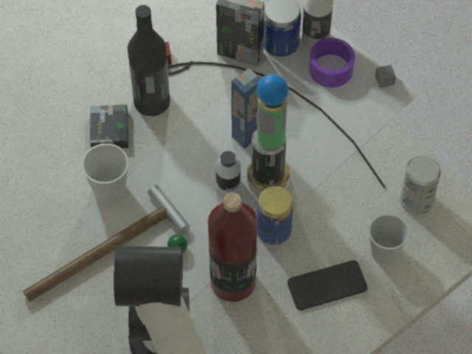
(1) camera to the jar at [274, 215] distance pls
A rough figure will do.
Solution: 8 ft
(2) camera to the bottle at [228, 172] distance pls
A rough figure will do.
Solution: 9 ft
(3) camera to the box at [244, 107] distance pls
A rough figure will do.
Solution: 9 ft
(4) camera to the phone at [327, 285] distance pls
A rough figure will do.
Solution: 8 ft
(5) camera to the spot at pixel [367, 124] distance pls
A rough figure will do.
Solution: 9 ft
